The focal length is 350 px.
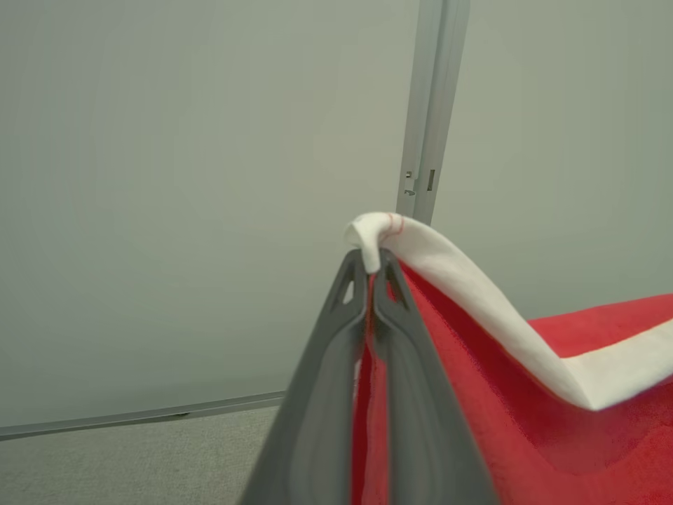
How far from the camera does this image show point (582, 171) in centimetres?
54.8

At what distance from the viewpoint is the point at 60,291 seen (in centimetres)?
49.3

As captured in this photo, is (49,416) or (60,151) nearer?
(60,151)

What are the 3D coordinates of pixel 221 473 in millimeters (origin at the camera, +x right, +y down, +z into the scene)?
(-86, 165, 263)

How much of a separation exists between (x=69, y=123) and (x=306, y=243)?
319 millimetres

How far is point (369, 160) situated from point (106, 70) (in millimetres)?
324

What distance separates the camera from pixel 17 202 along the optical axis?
1.408ft

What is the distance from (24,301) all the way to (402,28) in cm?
62.5

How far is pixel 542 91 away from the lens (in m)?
0.476

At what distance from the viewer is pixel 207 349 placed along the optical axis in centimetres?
58.0

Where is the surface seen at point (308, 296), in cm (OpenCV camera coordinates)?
(-4.5, 7.1, 56.5)

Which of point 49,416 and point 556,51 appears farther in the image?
point 49,416

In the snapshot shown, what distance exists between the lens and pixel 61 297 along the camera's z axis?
1.630ft

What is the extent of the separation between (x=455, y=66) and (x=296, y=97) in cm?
21.8

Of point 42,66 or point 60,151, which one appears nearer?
point 42,66

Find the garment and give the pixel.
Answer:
[610, 435]

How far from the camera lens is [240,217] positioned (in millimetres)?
486

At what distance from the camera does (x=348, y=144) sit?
1.517ft
